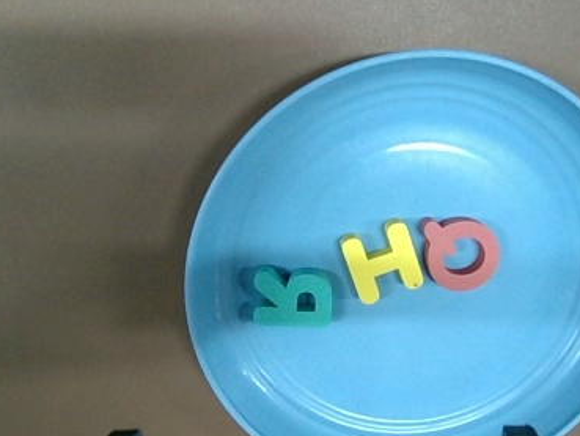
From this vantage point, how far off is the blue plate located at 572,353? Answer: 26.9 centimetres
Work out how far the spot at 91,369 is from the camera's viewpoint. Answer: 28.8 centimetres
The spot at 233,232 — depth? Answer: 25.7 centimetres
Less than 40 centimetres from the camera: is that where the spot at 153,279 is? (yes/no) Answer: yes
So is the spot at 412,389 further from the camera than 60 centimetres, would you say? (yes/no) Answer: no
